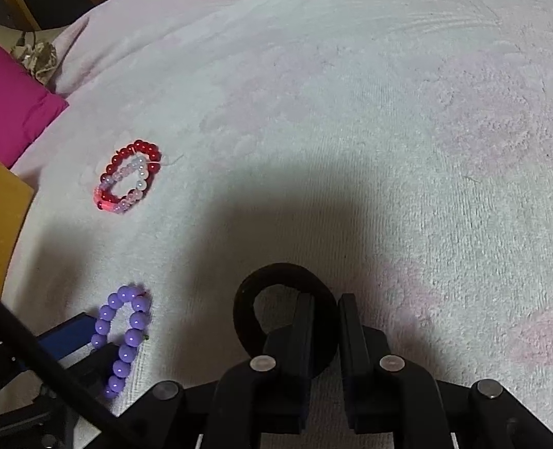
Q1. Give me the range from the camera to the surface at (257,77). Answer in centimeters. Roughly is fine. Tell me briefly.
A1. The surface at (257,77) sits about 23cm away.

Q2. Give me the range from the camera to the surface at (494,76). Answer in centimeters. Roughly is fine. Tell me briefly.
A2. The surface at (494,76) sits about 16cm away.

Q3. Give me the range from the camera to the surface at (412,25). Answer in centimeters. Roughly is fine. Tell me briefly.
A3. The surface at (412,25) sits about 21cm away.

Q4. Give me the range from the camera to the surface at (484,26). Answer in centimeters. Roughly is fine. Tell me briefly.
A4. The surface at (484,26) sits about 19cm away.

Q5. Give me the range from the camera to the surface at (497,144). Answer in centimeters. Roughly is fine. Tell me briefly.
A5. The surface at (497,144) sits about 14cm away.

